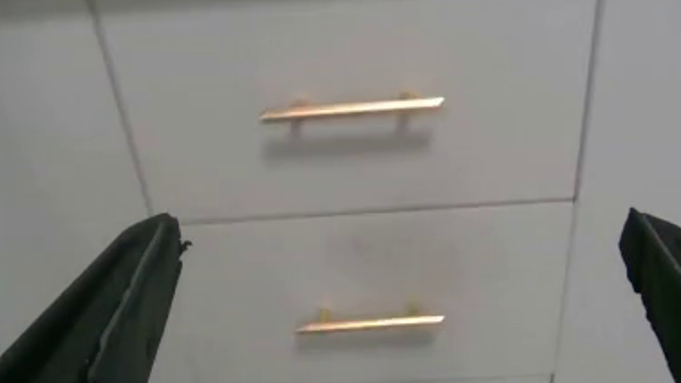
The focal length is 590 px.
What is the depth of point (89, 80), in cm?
52.2
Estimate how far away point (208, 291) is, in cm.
66.0
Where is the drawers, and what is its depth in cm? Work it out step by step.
Location: (347, 172)
Edge pixels: (128, 104), (582, 73)
Size in pixels = sqrt((582 - 128)^2 + (104 - 73)^2) = 455 px
Real size: about 41.6 cm
Distance from the camera = focal length * real size / size in pixels = 590 * 41.6 / 455 = 53.9 cm
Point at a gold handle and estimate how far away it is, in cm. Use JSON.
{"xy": [349, 109], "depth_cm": 53.1}
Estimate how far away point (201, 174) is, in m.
0.580
